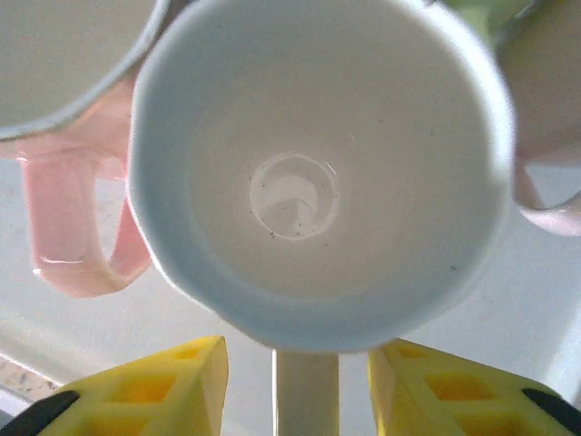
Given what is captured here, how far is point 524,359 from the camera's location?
0.187m

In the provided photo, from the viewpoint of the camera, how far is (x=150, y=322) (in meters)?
0.178

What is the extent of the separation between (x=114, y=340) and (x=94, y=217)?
0.378 feet

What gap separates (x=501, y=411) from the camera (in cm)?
5.7

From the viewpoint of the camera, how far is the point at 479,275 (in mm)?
75

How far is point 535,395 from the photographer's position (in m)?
0.060

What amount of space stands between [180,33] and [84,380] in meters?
0.072

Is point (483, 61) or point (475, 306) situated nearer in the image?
point (483, 61)

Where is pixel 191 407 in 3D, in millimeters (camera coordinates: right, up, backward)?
(-18, -34, -64)

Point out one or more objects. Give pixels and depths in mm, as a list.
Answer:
- white mug (318, 182): 184 mm

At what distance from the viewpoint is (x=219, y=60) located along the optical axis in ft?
0.278

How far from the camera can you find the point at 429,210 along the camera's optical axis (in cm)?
9.0

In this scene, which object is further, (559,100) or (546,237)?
(546,237)

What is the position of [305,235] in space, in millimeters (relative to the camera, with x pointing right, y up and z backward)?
(7, -7, -181)

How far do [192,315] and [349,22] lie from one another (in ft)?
0.488

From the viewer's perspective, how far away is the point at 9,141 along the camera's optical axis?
7.0 cm

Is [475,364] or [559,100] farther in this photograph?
[559,100]

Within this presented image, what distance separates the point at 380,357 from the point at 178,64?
0.261ft
